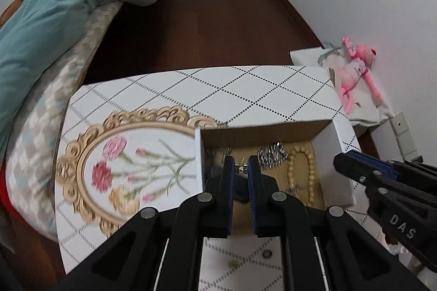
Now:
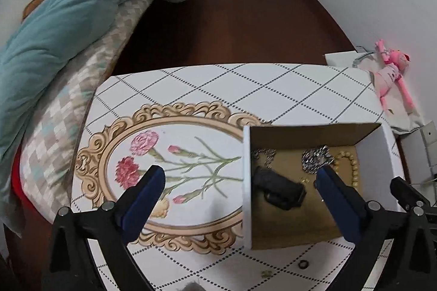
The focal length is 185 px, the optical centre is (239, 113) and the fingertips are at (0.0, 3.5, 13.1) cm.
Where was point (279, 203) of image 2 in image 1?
[237, 197]
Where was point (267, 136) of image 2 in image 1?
[220, 137]
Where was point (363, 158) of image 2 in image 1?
[318, 152]
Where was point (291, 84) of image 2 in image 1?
[247, 85]
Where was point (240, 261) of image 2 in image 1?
[207, 252]
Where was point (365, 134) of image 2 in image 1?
[318, 130]
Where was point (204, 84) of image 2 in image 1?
[165, 90]
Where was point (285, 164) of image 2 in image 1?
[241, 161]
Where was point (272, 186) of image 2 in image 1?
[223, 182]
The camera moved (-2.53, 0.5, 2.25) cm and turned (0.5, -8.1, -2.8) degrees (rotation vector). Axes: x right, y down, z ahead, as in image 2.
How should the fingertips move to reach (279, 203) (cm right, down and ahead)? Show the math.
Same point in image 1: (237, 197)
Lens distortion: too large to triangulate
Depth ≈ 19.8 cm
Right of the camera ≈ 4.8 cm
Down from the camera ≈ 10.7 cm
From the fingertips = (right, down, depth) − fingertips = (4.8, 10.7, 19.8) − (0.0, 3.5, 13.1) = (4.8, 7.2, 6.7) cm
Between the fingers? no
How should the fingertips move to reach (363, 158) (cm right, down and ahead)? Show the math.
Same point in image 1: (318, 152)
Lens distortion: too large to triangulate
Depth ≈ 21.7 cm
Right of the camera ≈ 17.8 cm
Down from the camera ≈ 6.5 cm
From the fingertips = (right, down, depth) − fingertips = (17.8, 6.5, 21.7) − (0.0, 3.5, 13.1) = (17.8, 3.0, 8.6) cm
Between the fingers? no
